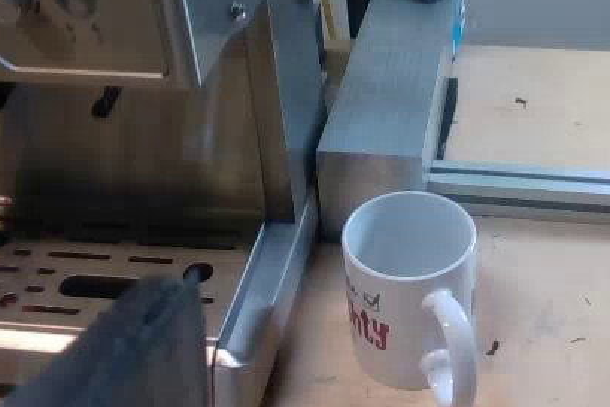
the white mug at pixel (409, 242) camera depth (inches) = 23.3
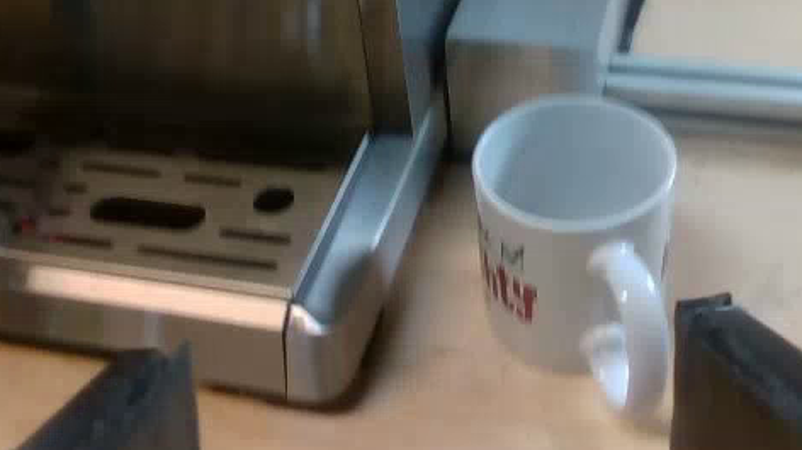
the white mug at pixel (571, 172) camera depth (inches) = 18.3
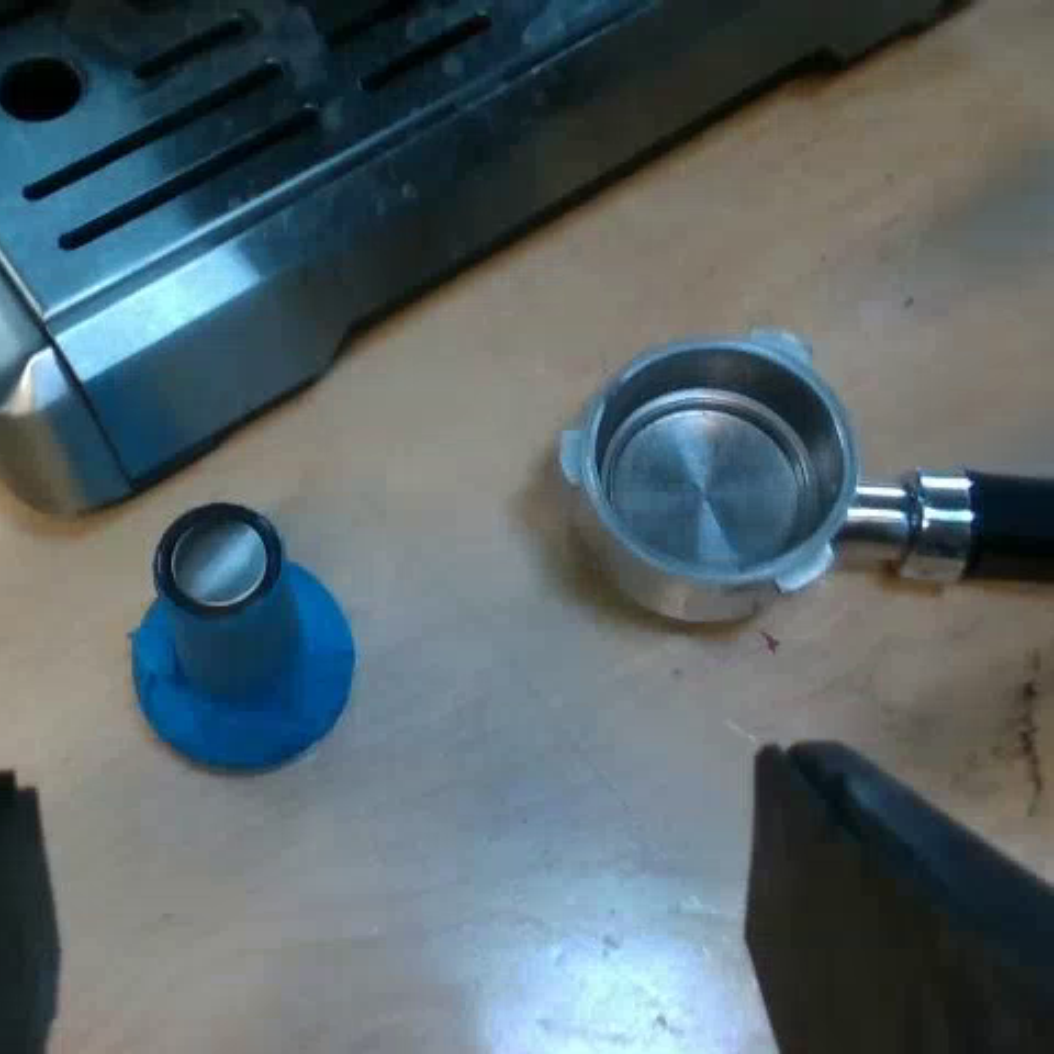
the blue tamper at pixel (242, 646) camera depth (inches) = 10.2
